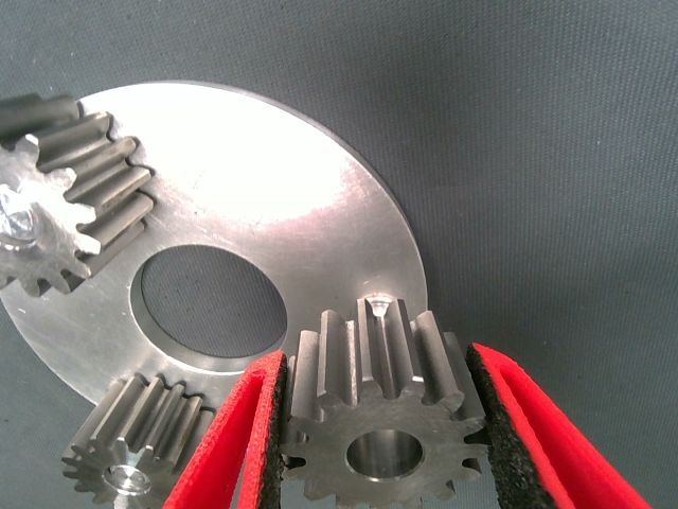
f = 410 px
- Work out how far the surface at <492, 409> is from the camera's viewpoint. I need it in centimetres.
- 7.7 cm.
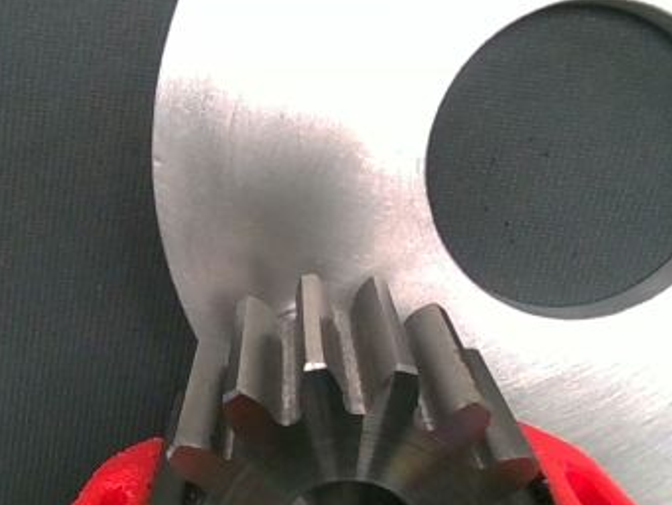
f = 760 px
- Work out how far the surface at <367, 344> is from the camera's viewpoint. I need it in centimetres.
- 8.5 cm.
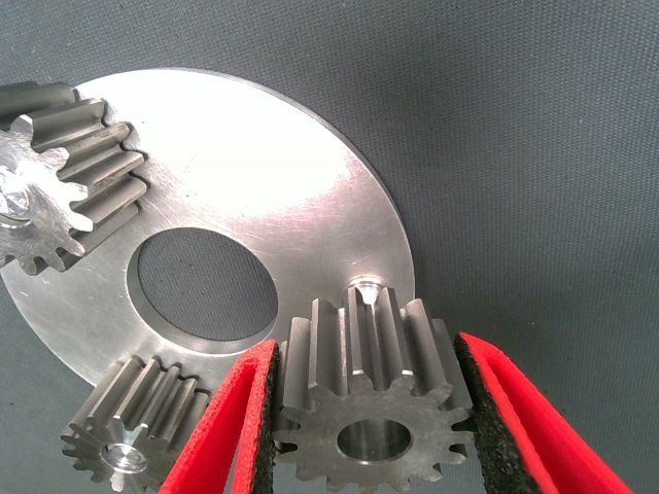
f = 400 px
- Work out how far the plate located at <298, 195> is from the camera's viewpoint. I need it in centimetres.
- 11.2 cm.
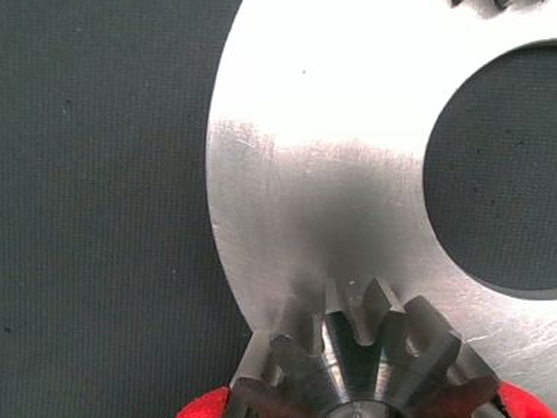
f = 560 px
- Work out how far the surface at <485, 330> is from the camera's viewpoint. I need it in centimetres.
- 11.3 cm.
